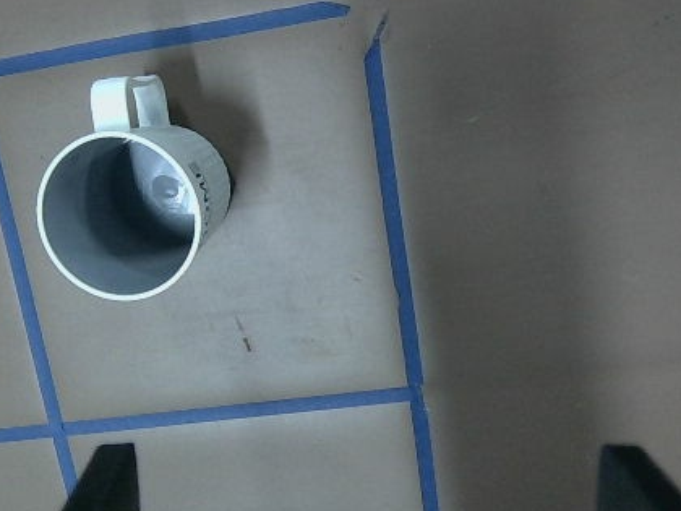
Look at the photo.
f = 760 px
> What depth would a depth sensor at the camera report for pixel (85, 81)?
43.6 cm
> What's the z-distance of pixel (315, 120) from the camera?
43.5 cm
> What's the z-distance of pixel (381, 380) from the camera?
47.7 cm
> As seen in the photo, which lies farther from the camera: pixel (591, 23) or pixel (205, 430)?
pixel (205, 430)
